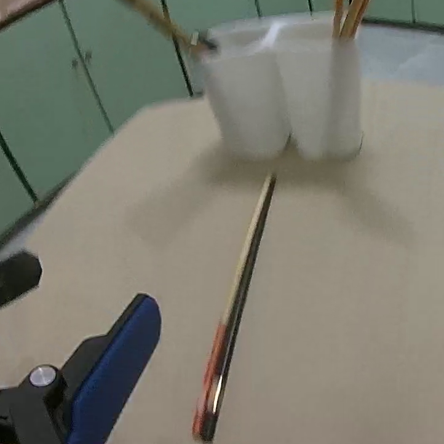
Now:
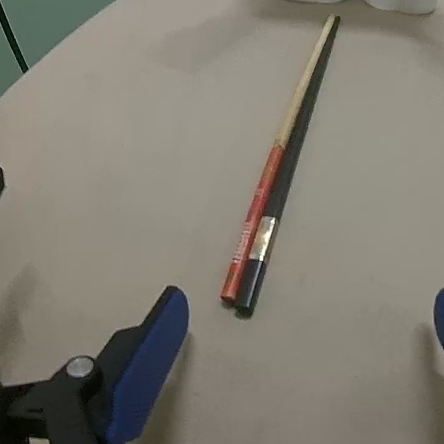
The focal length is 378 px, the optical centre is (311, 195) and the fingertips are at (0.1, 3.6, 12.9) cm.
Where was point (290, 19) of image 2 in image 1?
[235, 183]
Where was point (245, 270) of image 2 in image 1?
[205, 414]
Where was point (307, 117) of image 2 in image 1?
[245, 293]
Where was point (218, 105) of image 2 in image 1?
[180, 285]
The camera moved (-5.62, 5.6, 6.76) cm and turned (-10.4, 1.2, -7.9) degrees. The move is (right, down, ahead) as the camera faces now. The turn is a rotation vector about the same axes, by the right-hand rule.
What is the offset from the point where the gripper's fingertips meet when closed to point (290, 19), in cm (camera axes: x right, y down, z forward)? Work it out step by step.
In image 1: (235, 183)
Lens distortion: too large to triangulate
Estimated depth ≈ 28.1 cm
Right of the camera ≈ -1.7 cm
Down from the camera ≈ -14.2 cm
Offset = (right, down, depth) - fingertips = (-1.7, -14.2, 28.1) - (0.1, 3.6, 12.9) = (-1.8, -17.8, 15.2) cm
Would closing now pinch that exact spot? no
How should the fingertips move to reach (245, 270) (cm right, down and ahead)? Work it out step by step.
In image 1: (205, 414)
Lens distortion: too large to triangulate
Estimated depth ≈ 13.8 cm
Right of the camera = (x - centre x) * depth / focal length = (245 - 311) * 13.8 / 378 = -2.4 cm
Down from the camera = (y - centre y) * depth / focal length = (270 - 195) * 13.8 / 378 = 2.7 cm
Offset = (right, down, depth) - fingertips = (-2.4, 2.7, 13.8) - (0.1, 3.6, 12.9) = (-2.5, -0.9, 0.9) cm
Would closing now pinch that exact spot? maybe
